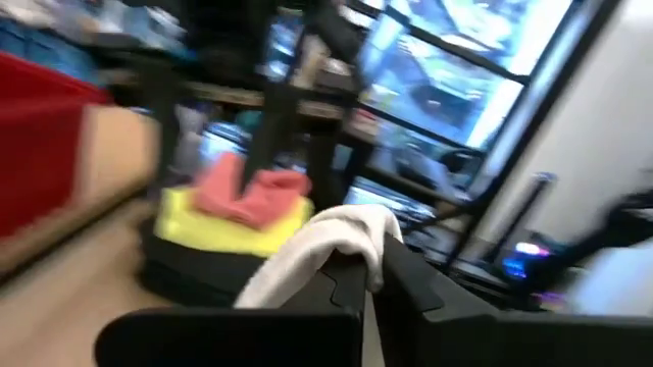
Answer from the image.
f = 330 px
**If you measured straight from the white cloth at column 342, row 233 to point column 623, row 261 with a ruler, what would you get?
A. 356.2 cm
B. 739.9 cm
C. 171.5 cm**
A

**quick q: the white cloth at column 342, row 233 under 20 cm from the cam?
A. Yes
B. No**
A

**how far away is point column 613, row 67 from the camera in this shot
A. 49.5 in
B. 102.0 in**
B

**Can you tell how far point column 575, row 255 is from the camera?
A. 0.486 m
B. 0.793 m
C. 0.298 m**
B

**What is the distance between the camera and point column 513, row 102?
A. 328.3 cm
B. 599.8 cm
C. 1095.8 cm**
A

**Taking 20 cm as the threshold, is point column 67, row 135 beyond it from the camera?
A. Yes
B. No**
A

